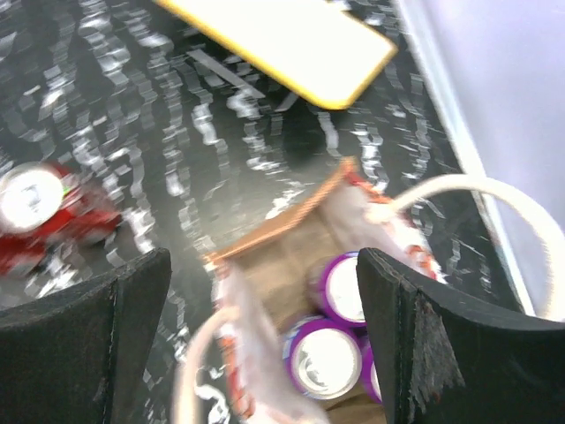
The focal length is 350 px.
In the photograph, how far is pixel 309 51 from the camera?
0.313m

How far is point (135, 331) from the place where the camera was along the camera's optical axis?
11.1 centimetres

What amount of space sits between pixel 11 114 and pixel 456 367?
1.690ft

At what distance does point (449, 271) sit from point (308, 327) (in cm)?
21.6

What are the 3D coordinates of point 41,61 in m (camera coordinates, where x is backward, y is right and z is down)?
(-0.419, -0.296, -0.188)

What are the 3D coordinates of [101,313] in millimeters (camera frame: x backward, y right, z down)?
(-89, -47, 25)

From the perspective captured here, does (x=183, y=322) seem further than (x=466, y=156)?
No

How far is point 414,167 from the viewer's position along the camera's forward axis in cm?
42.7

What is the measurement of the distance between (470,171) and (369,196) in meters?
0.231

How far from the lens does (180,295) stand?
39.1 centimetres

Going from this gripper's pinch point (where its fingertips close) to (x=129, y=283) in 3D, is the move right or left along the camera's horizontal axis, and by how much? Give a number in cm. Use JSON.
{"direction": "left", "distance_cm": 3.9}

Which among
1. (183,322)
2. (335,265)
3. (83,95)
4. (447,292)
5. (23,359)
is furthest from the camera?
(83,95)

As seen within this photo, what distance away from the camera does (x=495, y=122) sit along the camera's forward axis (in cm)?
43.1

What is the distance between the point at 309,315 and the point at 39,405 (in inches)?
12.59

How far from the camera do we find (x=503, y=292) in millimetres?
412

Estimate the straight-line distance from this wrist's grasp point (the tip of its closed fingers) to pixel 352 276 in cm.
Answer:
16.4

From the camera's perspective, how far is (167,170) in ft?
1.343

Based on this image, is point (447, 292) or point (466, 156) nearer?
point (447, 292)

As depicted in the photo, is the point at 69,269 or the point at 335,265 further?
the point at 69,269

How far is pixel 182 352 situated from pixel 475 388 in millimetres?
370

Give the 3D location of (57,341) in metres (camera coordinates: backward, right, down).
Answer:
(-0.071, -0.047, 0.026)

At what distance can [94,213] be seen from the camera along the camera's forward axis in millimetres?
333

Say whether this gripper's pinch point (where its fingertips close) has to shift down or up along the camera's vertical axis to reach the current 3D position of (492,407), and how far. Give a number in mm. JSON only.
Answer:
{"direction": "down", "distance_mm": 19}

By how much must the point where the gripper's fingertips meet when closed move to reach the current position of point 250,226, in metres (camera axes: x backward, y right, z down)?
(-0.257, -0.030, -0.004)

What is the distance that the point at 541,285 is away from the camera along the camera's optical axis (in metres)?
0.422

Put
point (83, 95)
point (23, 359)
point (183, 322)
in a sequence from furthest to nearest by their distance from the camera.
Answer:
point (83, 95) → point (183, 322) → point (23, 359)

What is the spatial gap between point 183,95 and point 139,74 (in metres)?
0.060
